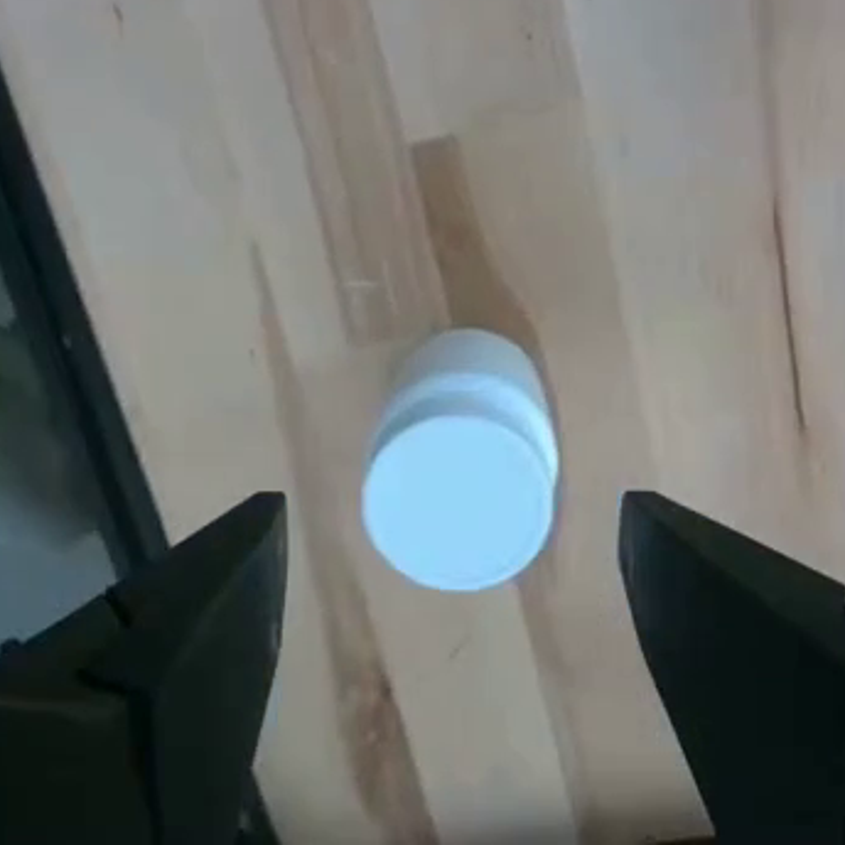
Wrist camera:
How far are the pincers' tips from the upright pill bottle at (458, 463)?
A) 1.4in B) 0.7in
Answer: A
